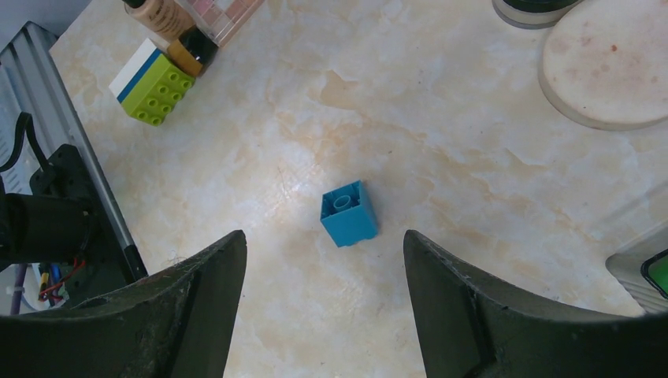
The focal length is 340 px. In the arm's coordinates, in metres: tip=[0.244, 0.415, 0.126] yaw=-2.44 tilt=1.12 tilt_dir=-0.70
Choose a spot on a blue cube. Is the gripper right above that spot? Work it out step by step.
Blue cube: pixel (346, 210)
Where the gripper would land: (377, 249)
Gap right in the image ≈ -0.013 m
Gap up in the image ≈ 0.024 m
Image right, in the arm's axes = (cos(yaw), sin(yaw)) = (cos(-2.44), sin(-2.44)) = (-0.764, -0.645)
Image up, in the arm's axes = (-sin(yaw), cos(yaw)) = (0.645, -0.764)
Move = gap right · image right + gap up · image up = -0.013 · (-0.764, -0.645) + 0.024 · (0.645, -0.764) = (0.025, -0.010) m
Goal = tip + move = (0.244, 0.415) + (0.025, -0.010) = (0.269, 0.405) m
Distance to move = √(0.025² + (-0.010)²) = 0.027 m
Lined up (within 0.02 m)? 0.027 ≥ 0.02, so no
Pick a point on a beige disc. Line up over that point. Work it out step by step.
Beige disc: pixel (604, 64)
Where the gripper would land: (377, 249)
Gap right in the image ≈ 0.149 m
Gap up in the image ≈ 0.107 m
Image right, in the arm's axes = (cos(yaw), sin(yaw)) = (cos(-2.44), sin(-2.44)) = (-0.764, -0.645)
Image up, in the arm's axes = (-sin(yaw), cos(yaw)) = (0.645, -0.764)
Move = gap right · image right + gap up · image up = 0.149 · (-0.764, -0.645) + 0.107 · (0.645, -0.764) = (-0.045, -0.178) m
Goal = tip + move = (0.244, 0.415) + (-0.045, -0.178) = (0.199, 0.237) m
Distance to move = √((-0.045)² + (-0.178)²) = 0.184 m
Lined up to begin with (within 0.02 m)? 0.184 ≥ 0.02, so no
